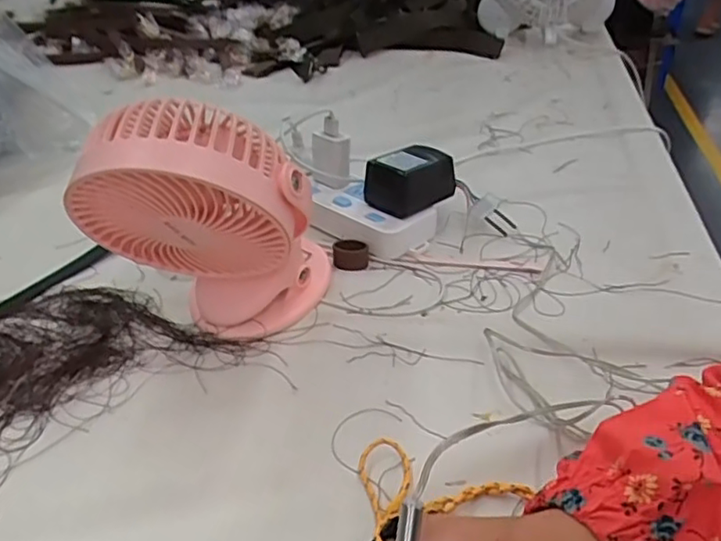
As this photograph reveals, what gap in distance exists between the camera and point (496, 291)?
1.602ft

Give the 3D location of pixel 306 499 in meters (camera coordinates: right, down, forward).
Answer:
(-0.031, 0.131, 0.353)

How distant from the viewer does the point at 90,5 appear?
1.095 meters

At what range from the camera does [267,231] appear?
1.248ft

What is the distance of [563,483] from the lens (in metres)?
0.298

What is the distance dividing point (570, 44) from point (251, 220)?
74.9 centimetres

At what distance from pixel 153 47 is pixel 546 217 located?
2.241 feet

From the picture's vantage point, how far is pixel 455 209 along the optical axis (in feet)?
1.862

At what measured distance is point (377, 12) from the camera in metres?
0.956

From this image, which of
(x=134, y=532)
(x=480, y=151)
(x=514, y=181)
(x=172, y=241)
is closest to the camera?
(x=134, y=532)

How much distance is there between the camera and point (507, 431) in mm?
388

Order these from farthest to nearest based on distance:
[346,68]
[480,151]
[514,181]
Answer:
[346,68], [480,151], [514,181]

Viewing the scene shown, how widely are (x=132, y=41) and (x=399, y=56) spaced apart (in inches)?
16.36

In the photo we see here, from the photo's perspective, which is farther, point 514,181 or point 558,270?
point 514,181

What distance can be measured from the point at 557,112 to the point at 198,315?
0.522 metres

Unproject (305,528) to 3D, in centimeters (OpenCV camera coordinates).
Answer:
(-3.0, 14.3, 33.9)

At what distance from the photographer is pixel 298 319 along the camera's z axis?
473 mm

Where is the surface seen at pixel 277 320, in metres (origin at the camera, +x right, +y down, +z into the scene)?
(-0.063, 0.038, 0.467)

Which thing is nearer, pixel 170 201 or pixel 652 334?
pixel 170 201

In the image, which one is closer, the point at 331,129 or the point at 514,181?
the point at 331,129

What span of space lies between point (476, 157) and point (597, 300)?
26.9 cm

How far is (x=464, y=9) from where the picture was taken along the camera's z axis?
36.69 inches

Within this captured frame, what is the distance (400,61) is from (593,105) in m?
0.310
